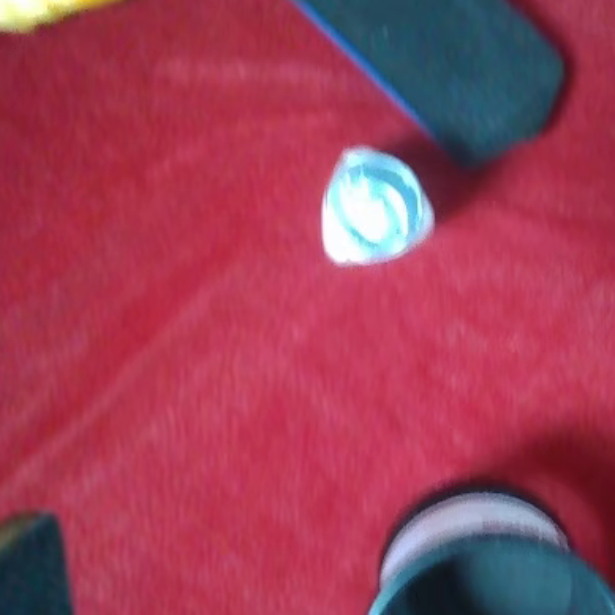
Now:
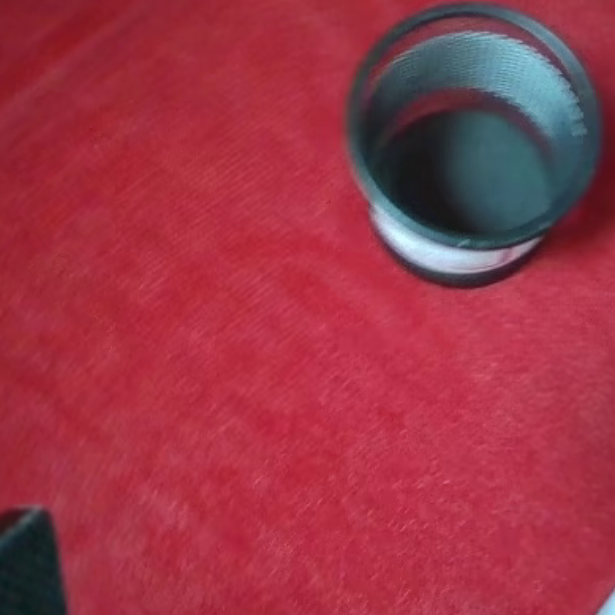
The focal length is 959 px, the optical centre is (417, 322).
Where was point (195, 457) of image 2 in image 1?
out of view
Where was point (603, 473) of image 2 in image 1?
out of view
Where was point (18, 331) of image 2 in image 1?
out of view
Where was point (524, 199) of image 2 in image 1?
[554, 604]
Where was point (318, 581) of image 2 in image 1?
out of view
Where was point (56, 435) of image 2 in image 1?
out of view
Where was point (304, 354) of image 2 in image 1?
out of view
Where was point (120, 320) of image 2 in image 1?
out of view
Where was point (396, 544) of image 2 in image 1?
out of view
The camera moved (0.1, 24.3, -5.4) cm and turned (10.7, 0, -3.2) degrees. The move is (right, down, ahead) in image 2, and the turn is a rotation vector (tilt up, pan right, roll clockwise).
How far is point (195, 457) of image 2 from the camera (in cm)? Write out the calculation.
Same point in image 1: out of view, so can't triangulate
Estimated depth: about 41.3 cm
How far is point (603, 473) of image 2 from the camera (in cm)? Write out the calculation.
Same point in image 1: out of view, so can't triangulate
Estimated depth: about 41.4 cm
